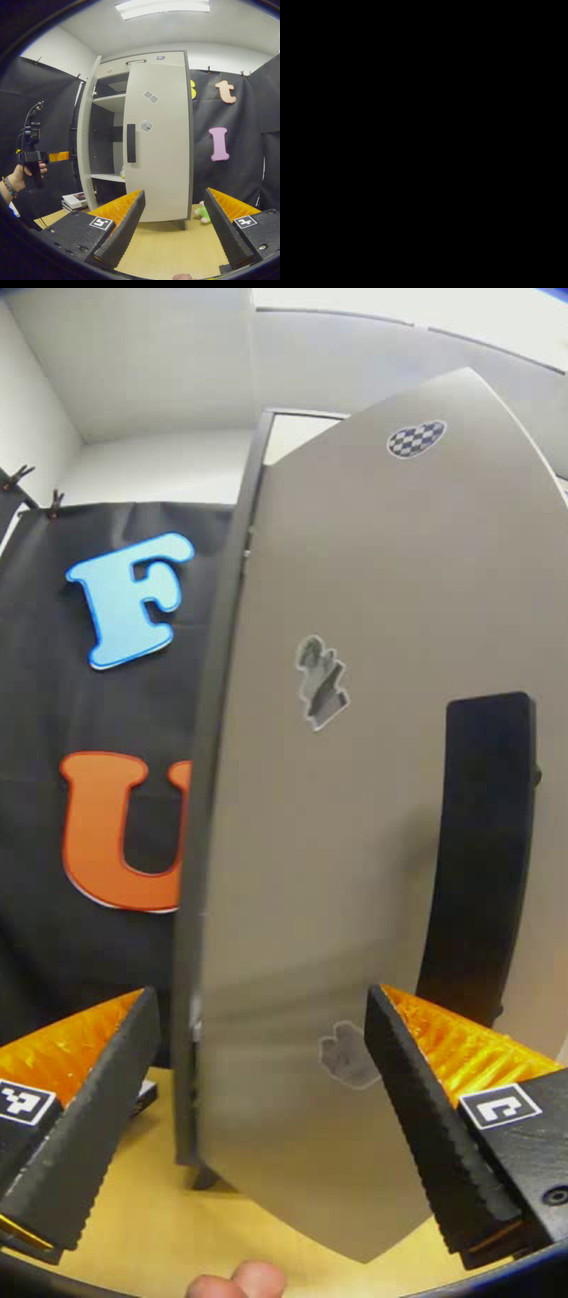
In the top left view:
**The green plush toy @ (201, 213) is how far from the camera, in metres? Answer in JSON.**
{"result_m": 0.612}

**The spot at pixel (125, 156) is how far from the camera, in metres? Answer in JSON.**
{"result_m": 0.482}

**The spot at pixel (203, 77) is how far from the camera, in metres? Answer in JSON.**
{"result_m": 0.975}

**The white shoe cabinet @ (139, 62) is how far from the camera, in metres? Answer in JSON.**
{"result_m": 0.557}

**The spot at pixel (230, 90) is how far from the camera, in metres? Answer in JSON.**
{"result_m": 0.857}

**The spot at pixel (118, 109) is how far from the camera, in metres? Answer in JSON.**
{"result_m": 0.823}

